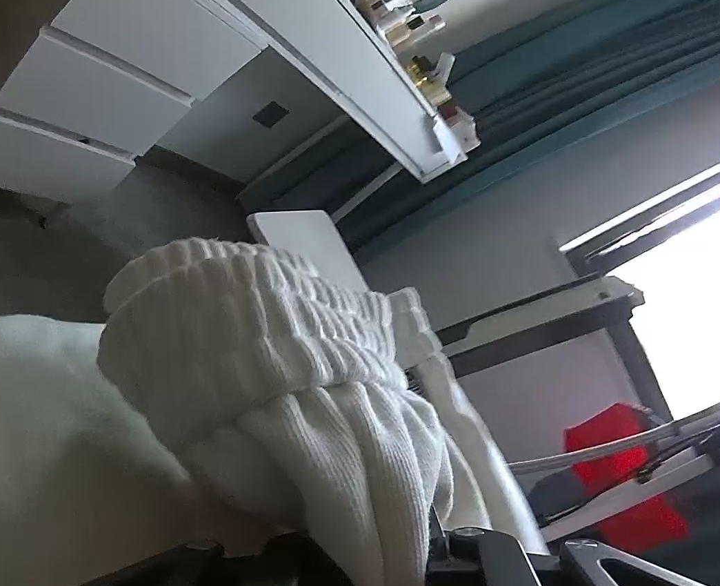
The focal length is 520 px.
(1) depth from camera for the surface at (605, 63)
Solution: 1.575 m.
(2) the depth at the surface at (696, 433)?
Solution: 0.895 m.
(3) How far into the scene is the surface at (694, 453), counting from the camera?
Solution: 0.896 m.
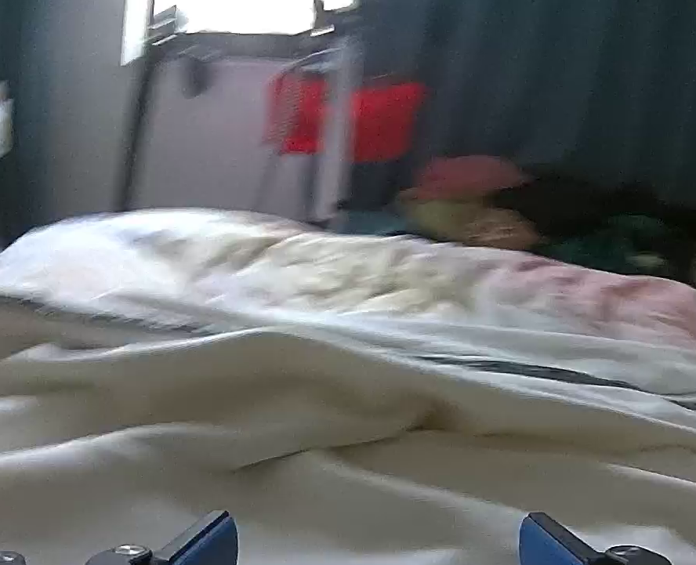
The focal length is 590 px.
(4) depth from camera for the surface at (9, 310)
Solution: 0.355 m.
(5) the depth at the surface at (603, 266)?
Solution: 1.269 m.
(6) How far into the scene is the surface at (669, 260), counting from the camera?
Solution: 1.291 m.
